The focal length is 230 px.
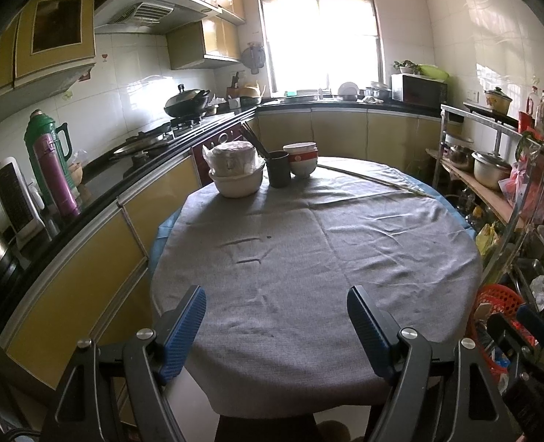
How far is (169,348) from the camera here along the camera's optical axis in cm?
6.8

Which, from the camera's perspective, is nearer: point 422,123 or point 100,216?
point 100,216

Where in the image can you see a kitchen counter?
[91,194]

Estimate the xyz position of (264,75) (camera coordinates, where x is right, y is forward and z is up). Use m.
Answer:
(-0.084, 1.937, 1.478)

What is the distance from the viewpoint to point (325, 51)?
1.72 m

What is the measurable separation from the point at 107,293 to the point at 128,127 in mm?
1071

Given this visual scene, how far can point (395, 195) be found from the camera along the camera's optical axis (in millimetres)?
616

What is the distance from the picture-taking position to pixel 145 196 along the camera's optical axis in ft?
2.15

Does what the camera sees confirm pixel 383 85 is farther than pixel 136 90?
Yes

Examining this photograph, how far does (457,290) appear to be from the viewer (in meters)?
0.30

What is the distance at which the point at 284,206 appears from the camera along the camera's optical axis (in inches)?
24.90

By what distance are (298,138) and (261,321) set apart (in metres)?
1.62

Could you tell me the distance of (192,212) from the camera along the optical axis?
663mm

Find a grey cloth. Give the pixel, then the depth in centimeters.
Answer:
[312, 256], 45.4 centimeters

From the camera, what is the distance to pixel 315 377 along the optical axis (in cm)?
25.0

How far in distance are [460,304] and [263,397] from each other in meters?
0.37

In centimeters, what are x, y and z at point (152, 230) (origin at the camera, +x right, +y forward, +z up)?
(-40.7, 69.2, -2.9)

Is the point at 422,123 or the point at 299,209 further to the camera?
the point at 422,123

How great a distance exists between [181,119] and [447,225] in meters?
1.45
